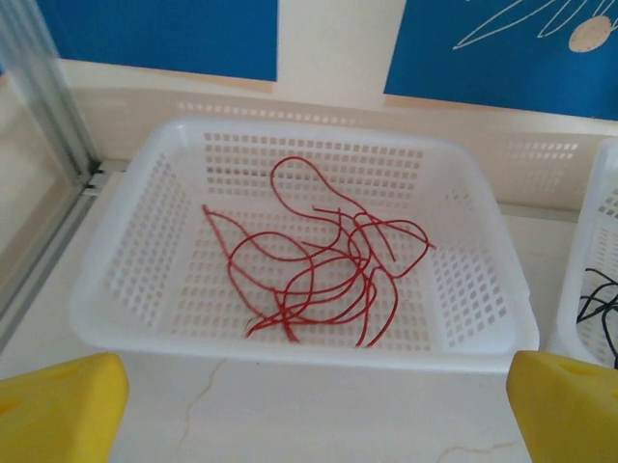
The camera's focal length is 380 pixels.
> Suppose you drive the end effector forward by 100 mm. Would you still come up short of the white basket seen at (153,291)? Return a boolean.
True
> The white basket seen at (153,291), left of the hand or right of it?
left
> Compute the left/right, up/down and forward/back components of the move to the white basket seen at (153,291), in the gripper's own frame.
Left: 152 mm / down: 136 mm / forward: 229 mm
